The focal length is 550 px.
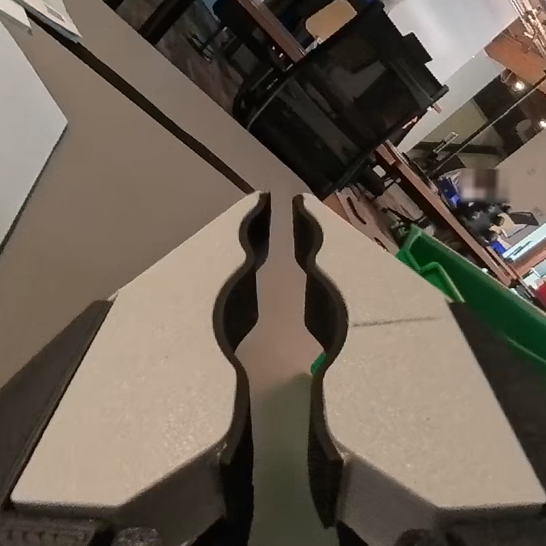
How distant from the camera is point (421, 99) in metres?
1.97

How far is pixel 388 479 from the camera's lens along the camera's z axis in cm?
6.8

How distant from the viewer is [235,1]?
6.969 ft

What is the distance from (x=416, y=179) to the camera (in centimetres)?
271.8

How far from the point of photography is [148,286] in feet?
0.33

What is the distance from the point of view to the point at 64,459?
71 millimetres

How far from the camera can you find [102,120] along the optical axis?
327 mm
